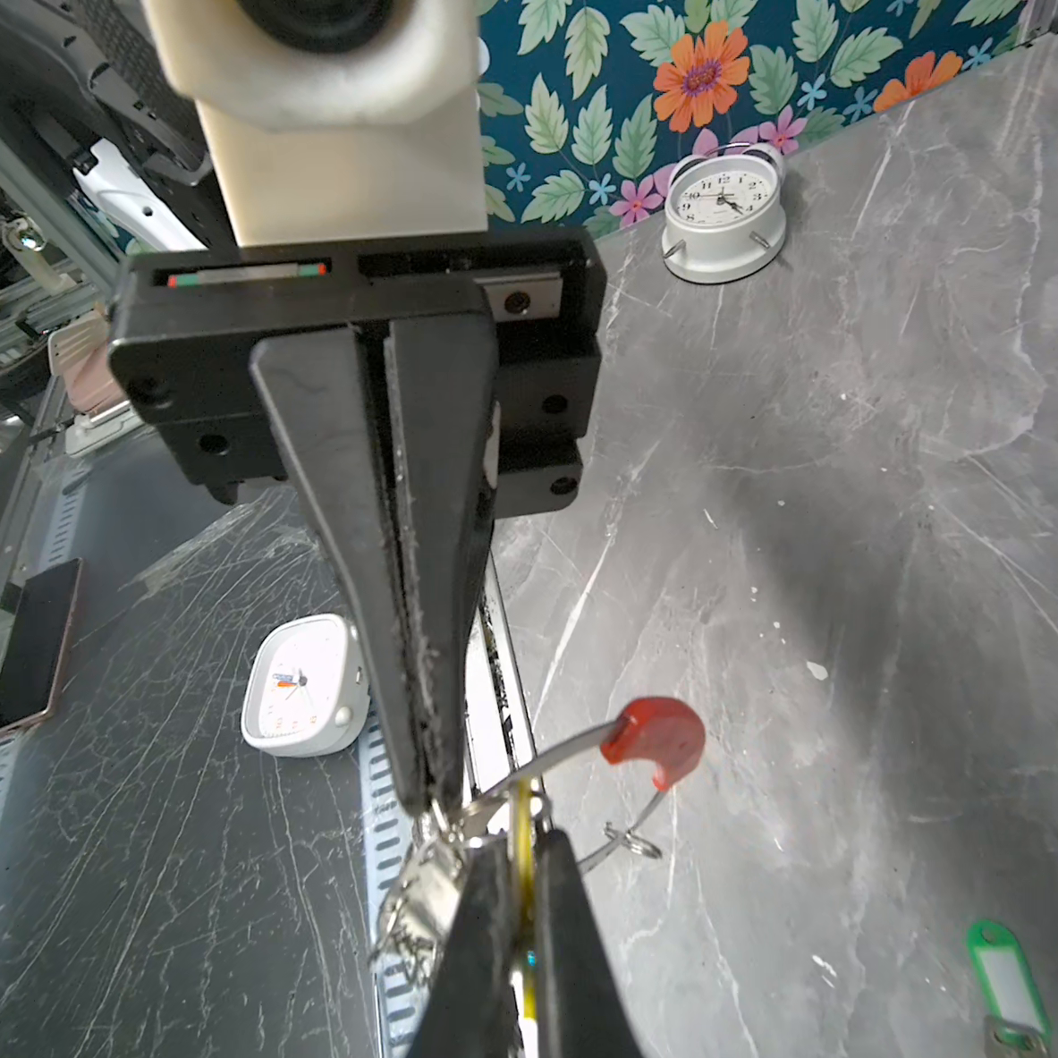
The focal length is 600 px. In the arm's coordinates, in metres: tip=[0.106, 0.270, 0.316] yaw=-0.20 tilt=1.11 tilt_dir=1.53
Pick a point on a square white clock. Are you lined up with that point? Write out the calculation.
Square white clock: pixel (306, 687)
Where the gripper would land if lowered straight down: (677, 940)
Offset right in the picture ≈ -0.239 m
Offset up in the picture ≈ 0.146 m
Picture right, in the arm's axes = (cos(yaw), sin(yaw)) = (cos(-0.20), sin(-0.20)) = (0.980, -0.199)
Picture up, in the arm's axes = (-sin(yaw), cos(yaw)) = (0.199, 0.980)
Move = offset right × picture right + offset up × picture up = -0.239 × (0.980, -0.199) + 0.146 × (0.199, 0.980) = (-0.205, 0.191) m
New position = tip + move = (0.106, 0.270) + (-0.205, 0.191) = (-0.099, 0.461) m
Distance to move = √((-0.205)² + 0.191²) = 0.280 m
Lined up (within 0.02 m)? 0.280 ≥ 0.02, so no
